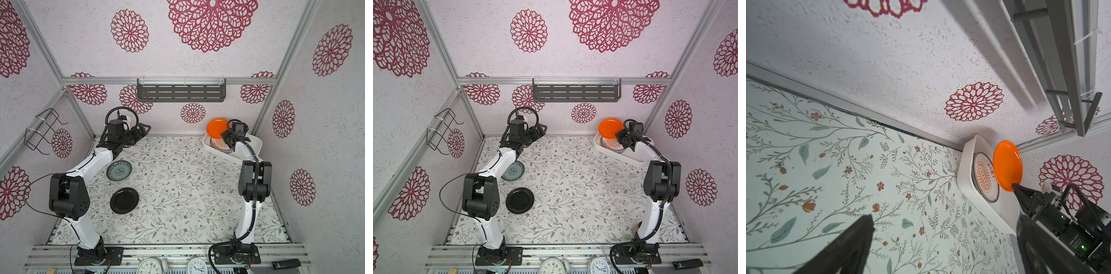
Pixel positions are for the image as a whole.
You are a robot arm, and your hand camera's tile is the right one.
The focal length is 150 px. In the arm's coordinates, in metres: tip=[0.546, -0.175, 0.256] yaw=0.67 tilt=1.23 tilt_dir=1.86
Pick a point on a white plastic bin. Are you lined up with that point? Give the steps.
White plastic bin: at (963, 170)
Where the gripper would land, going straight down: (825, 239)
Offset right in the picture ≈ 0.316 m
Offset up in the picture ≈ 0.183 m
Picture right, in the arm's axes = (cos(yaw), sin(yaw)) = (cos(0.67), sin(0.67)) = (0.784, 0.621)
Picture up, in the arm's axes = (-sin(yaw), cos(yaw)) = (-0.621, 0.784)
Move = offset right * picture right + offset up * picture up = 0.316 * (0.784, 0.621) + 0.183 * (-0.621, 0.784) = (0.134, 0.340) m
New position = tip + move = (0.546, -0.175) + (0.134, 0.340) = (0.680, 0.165) m
Length of the move = sqrt(0.134^2 + 0.340^2) = 0.365 m
Lined up (within 0.02 m)? 0.365 >= 0.02, so no
